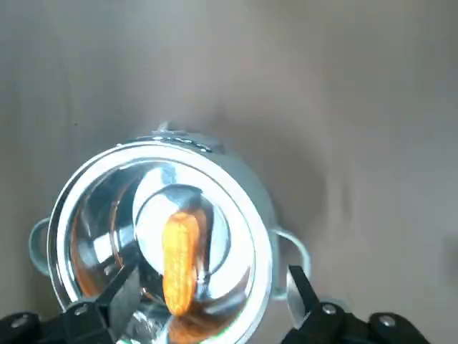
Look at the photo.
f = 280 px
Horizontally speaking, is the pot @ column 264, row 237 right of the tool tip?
Yes
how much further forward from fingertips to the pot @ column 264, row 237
94 millimeters forward.
